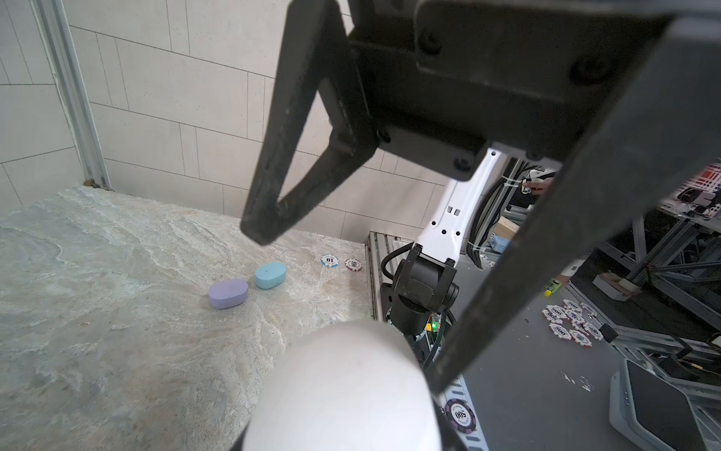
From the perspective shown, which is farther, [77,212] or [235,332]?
[77,212]

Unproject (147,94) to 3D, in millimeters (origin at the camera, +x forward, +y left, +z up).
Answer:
(571, 454, 309)

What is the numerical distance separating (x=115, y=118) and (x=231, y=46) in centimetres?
33.3

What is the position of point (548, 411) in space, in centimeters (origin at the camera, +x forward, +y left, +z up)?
(37.7, -30.3, -24.0)

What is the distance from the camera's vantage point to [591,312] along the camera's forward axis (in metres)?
0.61

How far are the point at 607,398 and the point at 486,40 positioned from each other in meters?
0.61

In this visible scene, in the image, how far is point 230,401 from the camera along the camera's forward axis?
30.2cm

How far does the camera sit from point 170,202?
698mm

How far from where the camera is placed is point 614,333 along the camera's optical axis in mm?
536

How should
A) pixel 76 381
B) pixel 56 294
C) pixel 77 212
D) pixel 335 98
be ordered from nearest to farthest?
pixel 335 98
pixel 76 381
pixel 56 294
pixel 77 212

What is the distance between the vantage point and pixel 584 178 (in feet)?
0.16

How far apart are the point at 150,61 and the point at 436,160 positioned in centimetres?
70.8

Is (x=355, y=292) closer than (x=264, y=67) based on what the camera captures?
Yes

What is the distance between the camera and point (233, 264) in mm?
496

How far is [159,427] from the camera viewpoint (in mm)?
268

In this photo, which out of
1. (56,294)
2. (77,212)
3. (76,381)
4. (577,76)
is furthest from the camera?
(77,212)

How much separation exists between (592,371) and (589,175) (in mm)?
626

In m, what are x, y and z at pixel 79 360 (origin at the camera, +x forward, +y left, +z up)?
(0.304, 0.327, -0.136)

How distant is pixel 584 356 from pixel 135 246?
89.2 cm

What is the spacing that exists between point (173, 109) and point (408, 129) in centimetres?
68.5

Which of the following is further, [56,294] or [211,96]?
[211,96]

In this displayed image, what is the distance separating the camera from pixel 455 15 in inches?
2.53

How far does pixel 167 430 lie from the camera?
268 mm
